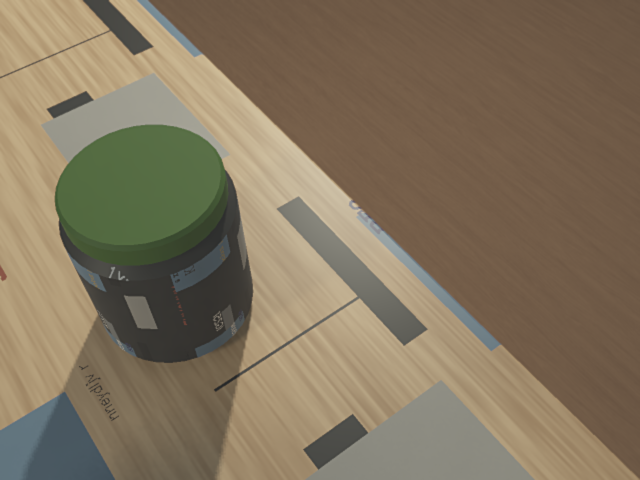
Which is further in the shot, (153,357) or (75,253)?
(153,357)

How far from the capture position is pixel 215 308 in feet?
1.263

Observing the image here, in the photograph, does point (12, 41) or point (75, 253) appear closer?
point (75, 253)

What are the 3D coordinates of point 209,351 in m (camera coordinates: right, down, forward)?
(-0.061, 0.062, 0.409)

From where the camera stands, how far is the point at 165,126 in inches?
14.88

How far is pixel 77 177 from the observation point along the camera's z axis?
0.358m

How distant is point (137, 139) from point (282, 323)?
0.133 m

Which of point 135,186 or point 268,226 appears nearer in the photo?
point 135,186

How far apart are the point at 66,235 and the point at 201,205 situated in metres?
0.070

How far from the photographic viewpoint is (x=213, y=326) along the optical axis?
1.295 ft

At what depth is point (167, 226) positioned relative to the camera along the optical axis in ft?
1.107

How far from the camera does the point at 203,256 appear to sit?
0.351 meters

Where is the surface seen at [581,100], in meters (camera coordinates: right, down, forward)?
(0.657, -0.350, 1.852)

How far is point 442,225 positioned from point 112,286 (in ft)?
4.339

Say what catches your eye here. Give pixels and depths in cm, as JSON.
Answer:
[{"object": "jar", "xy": [157, 241], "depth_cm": 33.3}]

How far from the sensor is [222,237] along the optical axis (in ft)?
1.172

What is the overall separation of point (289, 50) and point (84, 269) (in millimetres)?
1740

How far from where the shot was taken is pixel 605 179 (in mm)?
1688
